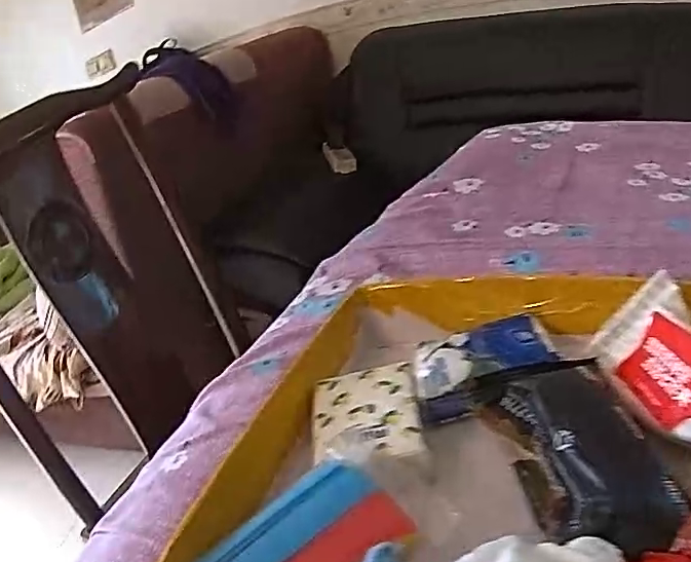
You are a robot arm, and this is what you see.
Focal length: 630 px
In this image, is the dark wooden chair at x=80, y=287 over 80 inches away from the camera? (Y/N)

N.

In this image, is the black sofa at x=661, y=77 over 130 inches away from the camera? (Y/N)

N.

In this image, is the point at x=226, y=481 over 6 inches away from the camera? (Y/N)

Y.

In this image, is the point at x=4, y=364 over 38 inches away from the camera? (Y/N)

Y.

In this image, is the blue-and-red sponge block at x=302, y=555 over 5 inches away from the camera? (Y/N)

Y.

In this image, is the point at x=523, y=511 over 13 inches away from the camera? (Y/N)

N.

